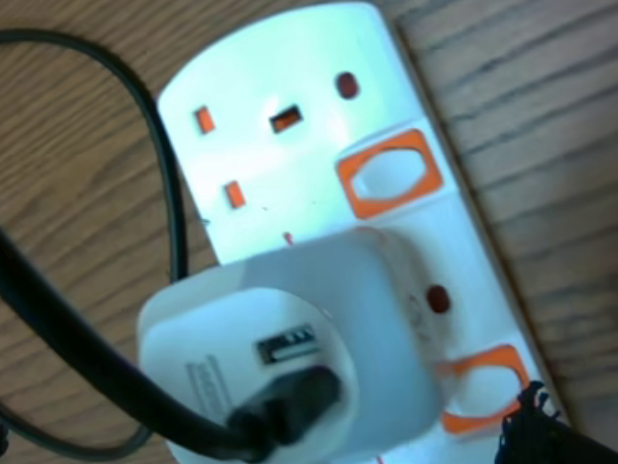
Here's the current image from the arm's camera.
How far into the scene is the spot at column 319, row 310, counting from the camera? 0.102 m
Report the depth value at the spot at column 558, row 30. 0.135 m
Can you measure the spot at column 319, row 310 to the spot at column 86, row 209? 0.134 m
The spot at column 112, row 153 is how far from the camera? 0.191 m
